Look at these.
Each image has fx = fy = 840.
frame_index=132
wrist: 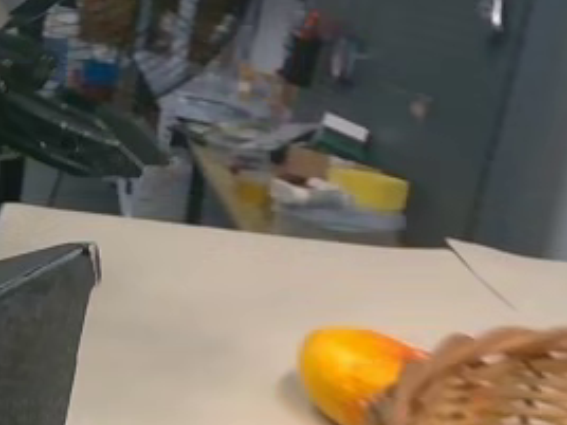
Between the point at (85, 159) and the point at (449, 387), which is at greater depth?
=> point at (85, 159)
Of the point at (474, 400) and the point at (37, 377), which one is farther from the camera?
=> point at (474, 400)
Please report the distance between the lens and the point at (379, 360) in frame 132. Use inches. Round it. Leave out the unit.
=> 16
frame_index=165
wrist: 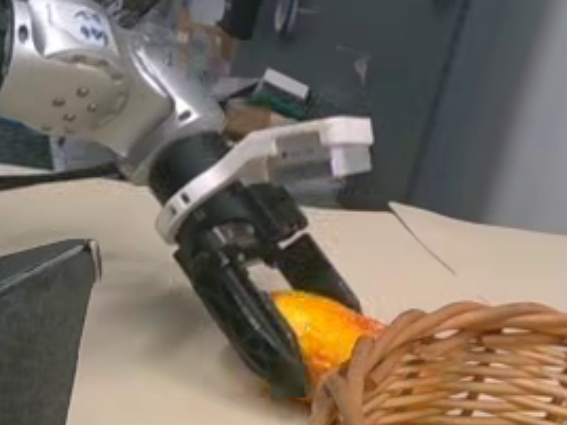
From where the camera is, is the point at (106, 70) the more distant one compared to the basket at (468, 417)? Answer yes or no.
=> Yes.
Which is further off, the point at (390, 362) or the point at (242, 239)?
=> point at (242, 239)
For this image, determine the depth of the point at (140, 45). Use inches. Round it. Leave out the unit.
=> 16
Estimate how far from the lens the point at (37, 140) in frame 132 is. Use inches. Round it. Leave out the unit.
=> 15
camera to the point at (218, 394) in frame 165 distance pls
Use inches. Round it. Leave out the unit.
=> 16
